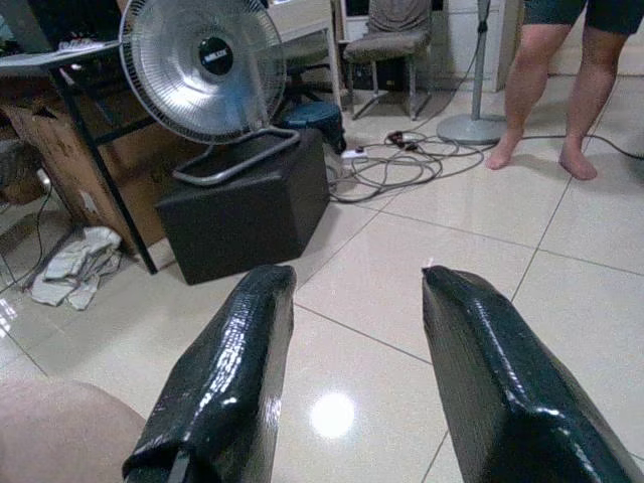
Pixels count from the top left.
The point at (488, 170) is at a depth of 153 cm.
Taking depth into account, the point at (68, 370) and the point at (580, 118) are 171 cm apart.
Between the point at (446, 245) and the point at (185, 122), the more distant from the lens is the point at (446, 245).
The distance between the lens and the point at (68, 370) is 101 cm.
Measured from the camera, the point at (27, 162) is 140 cm away.
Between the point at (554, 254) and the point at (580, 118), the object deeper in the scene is the point at (580, 118).
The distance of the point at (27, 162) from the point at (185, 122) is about 75 cm.
